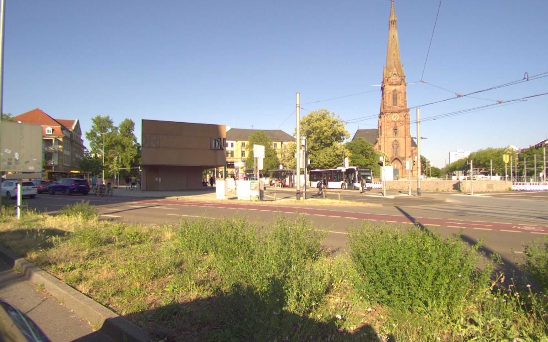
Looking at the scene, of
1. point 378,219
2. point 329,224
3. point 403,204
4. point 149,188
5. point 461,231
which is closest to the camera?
point 461,231

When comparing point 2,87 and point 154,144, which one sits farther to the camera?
point 154,144

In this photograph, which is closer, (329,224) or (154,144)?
(329,224)

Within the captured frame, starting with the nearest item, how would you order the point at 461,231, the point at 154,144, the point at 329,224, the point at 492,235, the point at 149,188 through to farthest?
the point at 492,235, the point at 461,231, the point at 329,224, the point at 154,144, the point at 149,188

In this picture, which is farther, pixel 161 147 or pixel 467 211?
pixel 161 147

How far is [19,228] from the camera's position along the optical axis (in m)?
8.34

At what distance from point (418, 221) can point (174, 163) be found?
28.4 meters

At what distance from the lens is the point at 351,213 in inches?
525

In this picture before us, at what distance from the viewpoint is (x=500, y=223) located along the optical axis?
10.5 metres

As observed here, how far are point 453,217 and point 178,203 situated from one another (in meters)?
14.9

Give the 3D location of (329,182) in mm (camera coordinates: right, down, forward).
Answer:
(7632, 1523, 42896)

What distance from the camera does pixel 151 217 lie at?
13.0 meters

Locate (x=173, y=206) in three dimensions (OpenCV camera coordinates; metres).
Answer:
(-5.62, 1.92, 17.63)

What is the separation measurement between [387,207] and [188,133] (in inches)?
966

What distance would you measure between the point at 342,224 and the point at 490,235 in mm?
4008

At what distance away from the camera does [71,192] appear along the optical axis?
2863 cm

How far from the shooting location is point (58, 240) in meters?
6.89

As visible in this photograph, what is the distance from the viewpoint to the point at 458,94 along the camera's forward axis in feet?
49.1

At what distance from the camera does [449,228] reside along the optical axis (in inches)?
374

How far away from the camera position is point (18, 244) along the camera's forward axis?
656cm

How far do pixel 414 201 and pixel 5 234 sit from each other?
890 inches

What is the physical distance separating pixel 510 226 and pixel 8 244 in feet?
43.6

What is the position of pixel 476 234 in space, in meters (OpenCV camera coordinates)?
(5.49, 1.69, 8.47)
